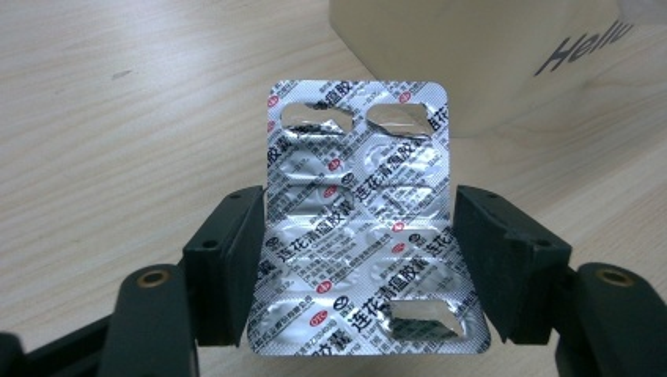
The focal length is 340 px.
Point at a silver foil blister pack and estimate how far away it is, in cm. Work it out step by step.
Pixel: (364, 291)
Endpoints: (368, 82), (368, 354)
Span in the image = 354 - 82 = 272 px
Real span ≈ 7.8 cm
Depth = focal length · real span / span in the image = 340 · 7.8 / 272 = 9.8 cm
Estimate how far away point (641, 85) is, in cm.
22.3
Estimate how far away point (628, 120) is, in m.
0.206
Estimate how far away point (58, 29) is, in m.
0.215
